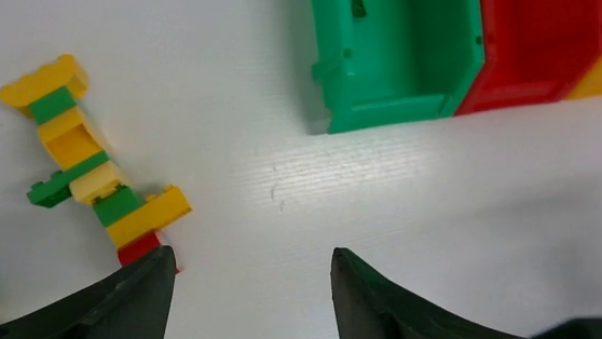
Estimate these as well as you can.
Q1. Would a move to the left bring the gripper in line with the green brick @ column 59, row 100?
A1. yes

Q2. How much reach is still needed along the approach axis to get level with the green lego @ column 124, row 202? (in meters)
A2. ~0.124 m

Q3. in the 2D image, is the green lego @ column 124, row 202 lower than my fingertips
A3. no

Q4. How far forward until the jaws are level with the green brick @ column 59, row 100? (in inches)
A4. ~6.9 in

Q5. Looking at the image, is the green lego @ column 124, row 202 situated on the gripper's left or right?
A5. left

